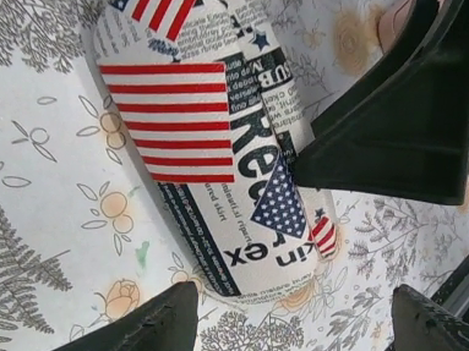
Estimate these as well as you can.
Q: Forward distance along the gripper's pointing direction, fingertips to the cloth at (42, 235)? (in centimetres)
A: 4.2 centimetres
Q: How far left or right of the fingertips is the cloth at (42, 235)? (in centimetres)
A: left 10.3 centimetres
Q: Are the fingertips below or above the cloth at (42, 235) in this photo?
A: below
